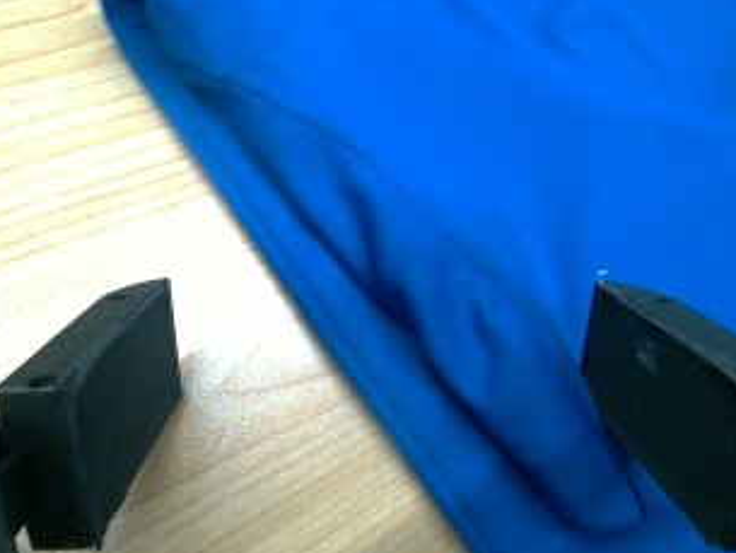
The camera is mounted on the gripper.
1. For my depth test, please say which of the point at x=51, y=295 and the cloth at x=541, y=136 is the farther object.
Probably the cloth at x=541, y=136.
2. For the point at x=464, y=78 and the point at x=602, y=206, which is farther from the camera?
I think the point at x=464, y=78.
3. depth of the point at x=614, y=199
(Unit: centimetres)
Approximately 13.5 centimetres.
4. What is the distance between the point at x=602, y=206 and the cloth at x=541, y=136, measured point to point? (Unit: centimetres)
2.8 centimetres
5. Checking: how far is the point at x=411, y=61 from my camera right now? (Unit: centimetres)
Around 16.0 centimetres.
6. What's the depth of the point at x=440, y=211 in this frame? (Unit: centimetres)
It's about 11.9 centimetres away.
